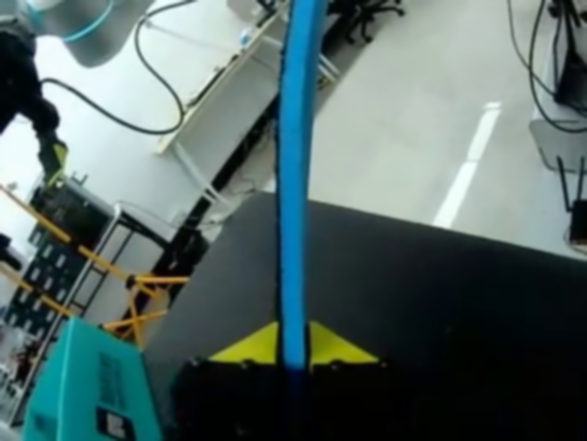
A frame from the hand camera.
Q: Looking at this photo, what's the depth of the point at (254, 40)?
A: Looks like 2.53m.
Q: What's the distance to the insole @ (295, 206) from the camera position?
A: About 0.08m.
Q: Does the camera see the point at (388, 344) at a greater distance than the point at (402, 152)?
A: No.
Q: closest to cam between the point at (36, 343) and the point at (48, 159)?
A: Closer: the point at (48, 159)
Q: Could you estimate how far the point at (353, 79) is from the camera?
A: 2.56m from the camera.
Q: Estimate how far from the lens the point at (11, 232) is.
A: Roughly 2.23m.
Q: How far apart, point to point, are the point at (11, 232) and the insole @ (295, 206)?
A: Approximately 3.12m.
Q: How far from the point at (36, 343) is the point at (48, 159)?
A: It comes to 2.97m.
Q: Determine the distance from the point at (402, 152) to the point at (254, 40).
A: Estimated: 1.60m.
